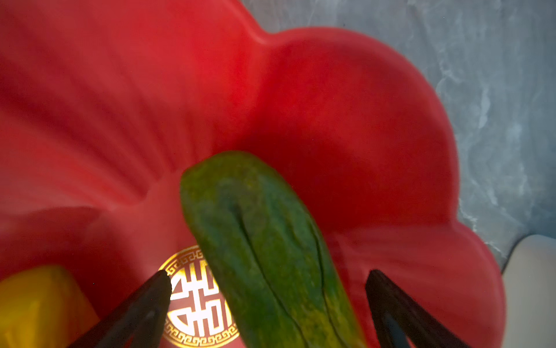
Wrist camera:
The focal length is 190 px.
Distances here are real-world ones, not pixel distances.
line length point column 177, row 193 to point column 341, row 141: 8.5 centimeters.
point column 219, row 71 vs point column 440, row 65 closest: Point column 219, row 71.
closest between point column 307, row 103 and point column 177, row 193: Point column 307, row 103.
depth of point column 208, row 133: 8.9 centimeters.
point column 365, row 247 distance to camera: 10.2 centimeters.
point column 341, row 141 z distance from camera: 8.3 centimeters.
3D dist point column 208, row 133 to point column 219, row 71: 2.9 centimeters.
